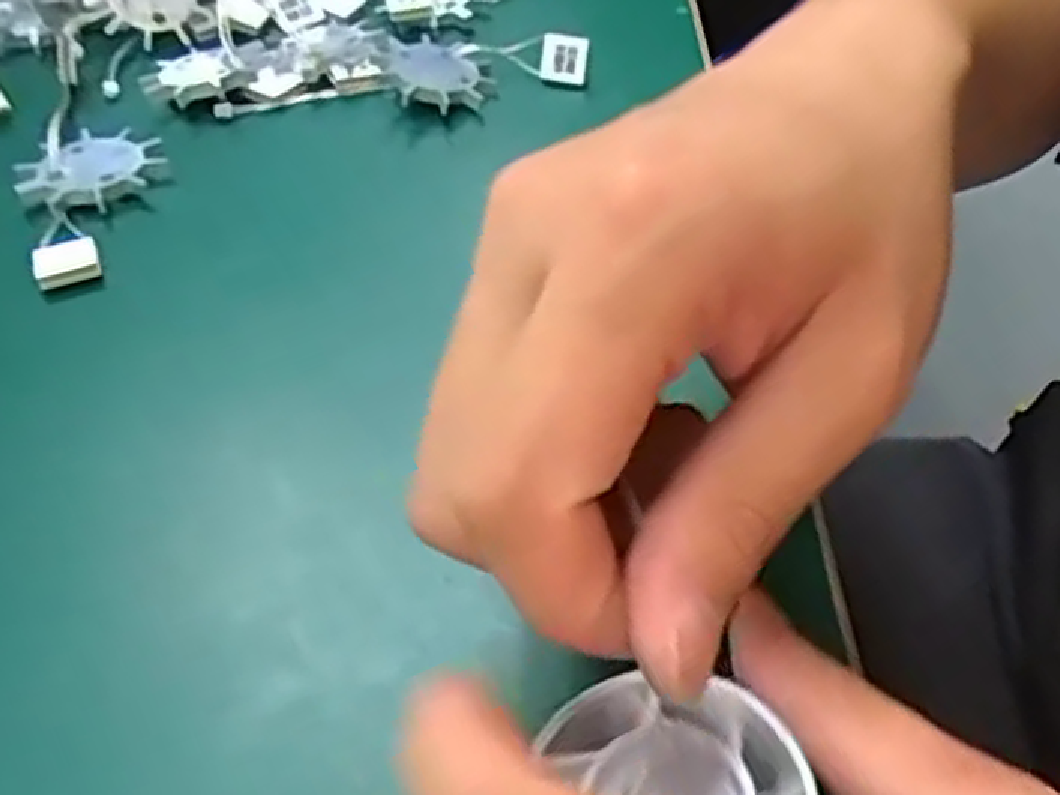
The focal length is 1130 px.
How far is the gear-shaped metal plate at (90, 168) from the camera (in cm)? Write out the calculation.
Endpoints: (21, 203), (159, 143)
Physical size ≈ 4.5 cm
Size in pixels = √((159 - 21)² + (203 - 143)²) = 150 px
Depth = focal length · physical size / size in pixels = 1130 · 4.5 / 150 = 33.9 cm
